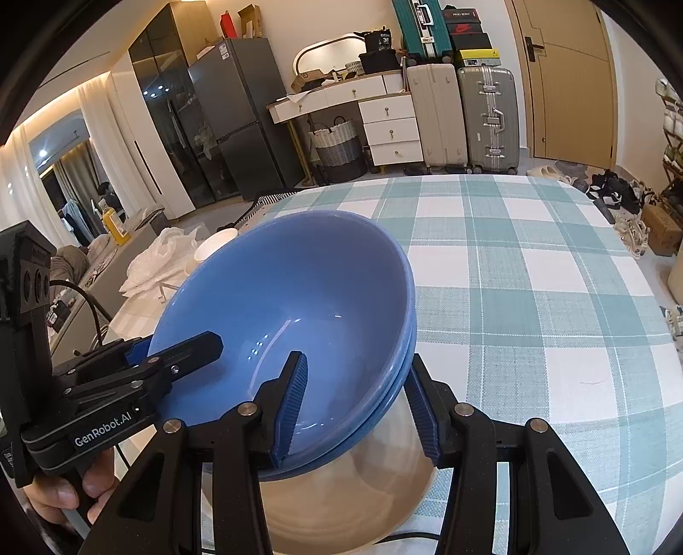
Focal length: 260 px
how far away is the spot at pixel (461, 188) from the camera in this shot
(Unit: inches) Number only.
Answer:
18.6
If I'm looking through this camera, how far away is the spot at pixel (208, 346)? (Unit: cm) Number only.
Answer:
16.2
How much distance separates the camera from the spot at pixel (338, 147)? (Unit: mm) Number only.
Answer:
1840
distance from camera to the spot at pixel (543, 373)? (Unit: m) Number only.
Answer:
0.193
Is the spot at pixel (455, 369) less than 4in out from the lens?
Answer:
No.
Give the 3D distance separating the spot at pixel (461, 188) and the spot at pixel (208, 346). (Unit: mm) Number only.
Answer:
514
